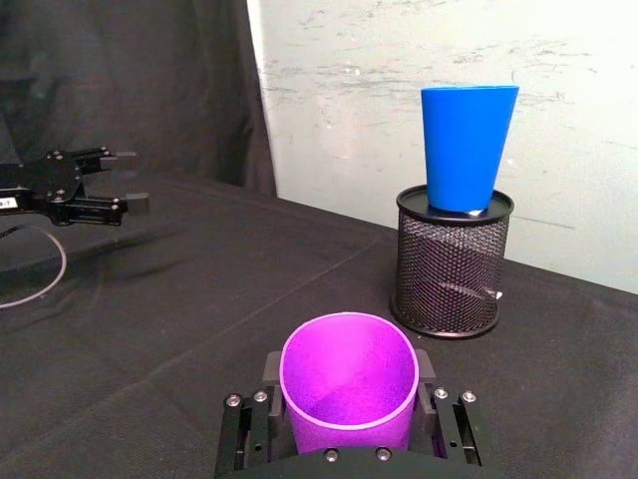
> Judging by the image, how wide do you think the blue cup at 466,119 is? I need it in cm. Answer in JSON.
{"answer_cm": 5.0}
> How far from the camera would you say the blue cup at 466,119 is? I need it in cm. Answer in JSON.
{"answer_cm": 24.6}
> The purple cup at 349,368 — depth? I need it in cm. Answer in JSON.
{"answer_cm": 17.2}
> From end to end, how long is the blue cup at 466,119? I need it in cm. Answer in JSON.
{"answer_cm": 8.3}
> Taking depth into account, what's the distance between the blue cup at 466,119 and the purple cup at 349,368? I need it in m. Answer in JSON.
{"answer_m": 0.171}
